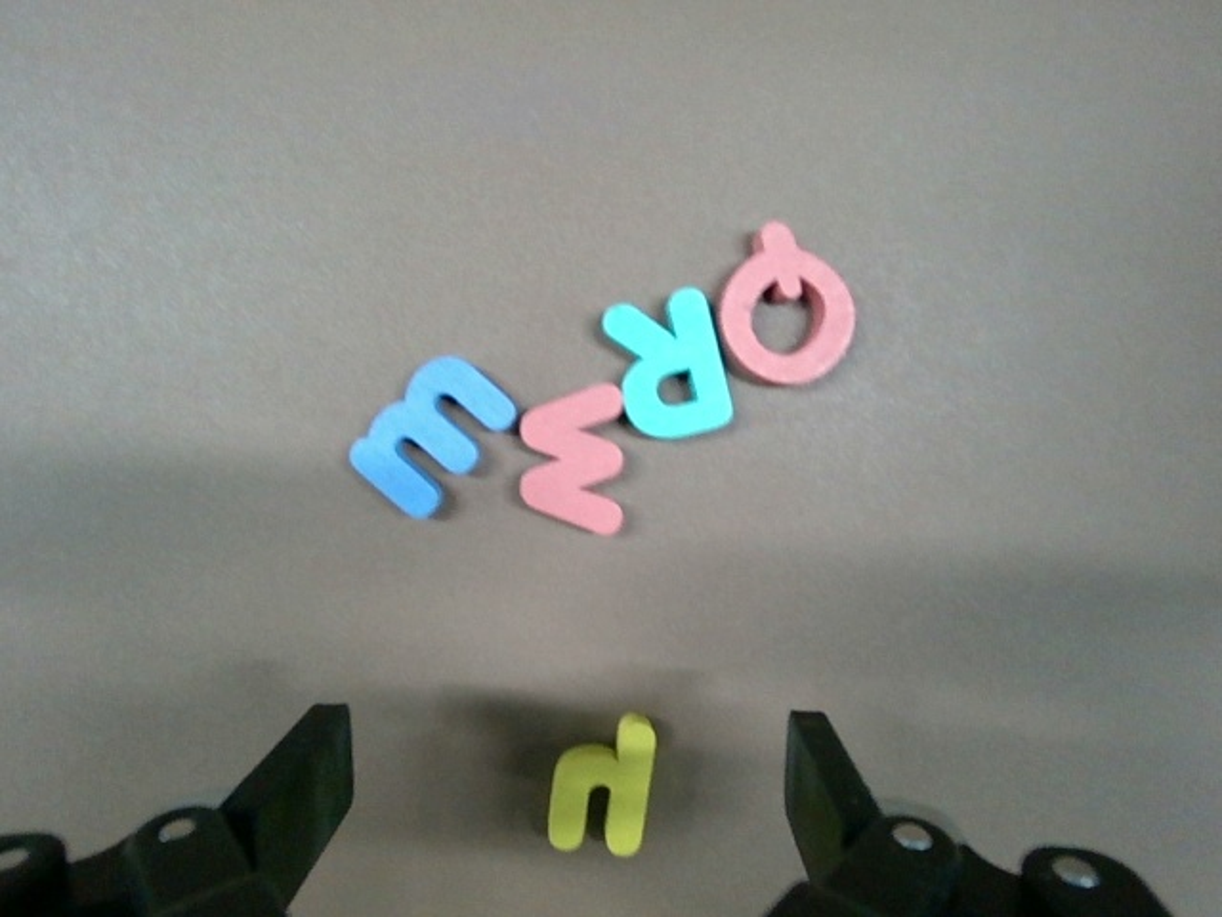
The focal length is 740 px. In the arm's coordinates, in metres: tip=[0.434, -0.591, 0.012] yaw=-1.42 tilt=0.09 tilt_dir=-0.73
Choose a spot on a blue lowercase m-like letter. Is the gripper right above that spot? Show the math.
Blue lowercase m-like letter: pixel (417, 421)
Where the gripper would land: (570, 712)
Gap right in the picture ≈ -0.033 m
Gap up in the picture ≈ 0.073 m
Picture right, in the arm's axes = (cos(yaw), sin(yaw)) = (cos(-1.42), sin(-1.42)) = (0.150, -0.989)
Picture up, in the arm's axes = (-sin(yaw), cos(yaw)) = (0.989, 0.150)
Move = gap right × picture right + gap up × picture up = -0.033 × (0.150, -0.989) + 0.073 × (0.989, 0.150) = (0.067, 0.044) m
Target = tip + move = (0.434, -0.591) + (0.067, 0.044) = (0.501, -0.547) m
Length of the move = √(0.067² + 0.044²) = 0.080 m
Lined up (within 0.02 m)? 0.080 ≥ 0.02, so no
